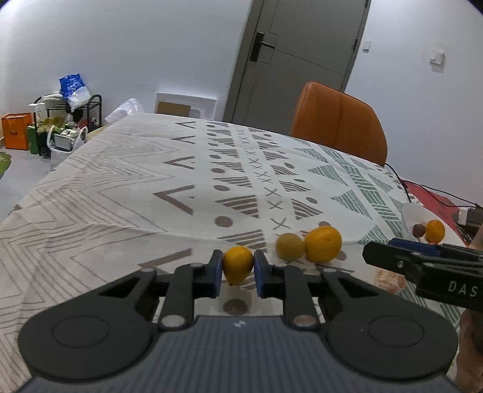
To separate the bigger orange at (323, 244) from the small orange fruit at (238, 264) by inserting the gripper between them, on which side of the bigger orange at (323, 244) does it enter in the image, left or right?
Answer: left
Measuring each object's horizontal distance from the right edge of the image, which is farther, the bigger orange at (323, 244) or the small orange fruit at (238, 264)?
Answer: the small orange fruit
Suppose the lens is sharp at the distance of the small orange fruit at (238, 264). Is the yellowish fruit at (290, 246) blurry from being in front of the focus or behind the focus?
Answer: behind the focus
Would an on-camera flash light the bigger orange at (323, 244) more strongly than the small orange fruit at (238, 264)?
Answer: no
